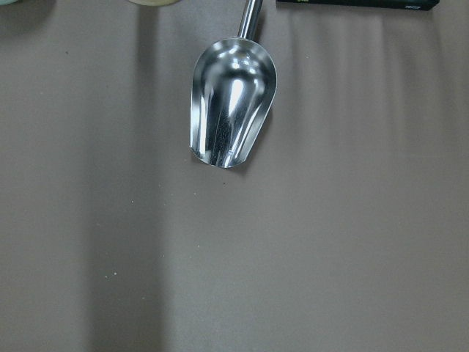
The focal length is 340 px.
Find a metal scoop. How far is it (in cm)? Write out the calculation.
Location: (235, 75)
Edge pixels: (192, 81), (276, 85)
Apparent size = √((276 − 192)² + (85 − 81)²) = 84 px
True size ≈ 9.6 cm
Distance = focal length × true size ÷ apparent size = 340 × 9.6 ÷ 84 = 38.9 cm
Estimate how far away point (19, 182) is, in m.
0.40
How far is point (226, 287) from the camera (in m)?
0.41
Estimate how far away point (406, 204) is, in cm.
42.9
